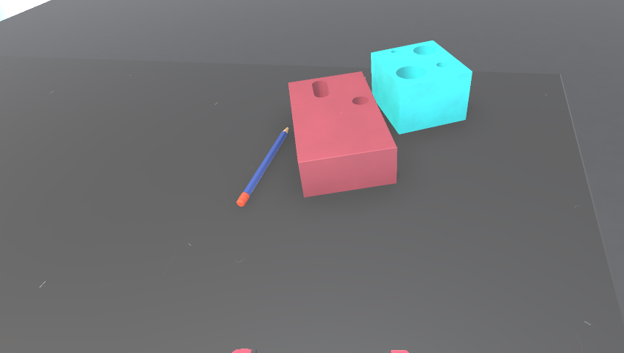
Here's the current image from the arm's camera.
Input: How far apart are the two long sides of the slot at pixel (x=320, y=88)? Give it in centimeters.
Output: approx. 1.6 cm
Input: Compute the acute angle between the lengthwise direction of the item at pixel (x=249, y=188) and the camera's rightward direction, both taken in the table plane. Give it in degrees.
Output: approx. 72 deg
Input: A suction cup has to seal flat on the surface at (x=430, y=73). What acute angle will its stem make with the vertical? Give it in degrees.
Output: approx. 1 deg
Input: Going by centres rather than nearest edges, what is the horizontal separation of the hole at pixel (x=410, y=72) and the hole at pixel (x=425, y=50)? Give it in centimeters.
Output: approx. 5.4 cm
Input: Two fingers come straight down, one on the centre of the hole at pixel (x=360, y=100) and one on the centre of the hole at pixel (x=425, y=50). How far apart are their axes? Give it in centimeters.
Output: approx. 10.0 cm
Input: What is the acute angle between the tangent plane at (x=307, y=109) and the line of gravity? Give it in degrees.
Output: approx. 90 deg
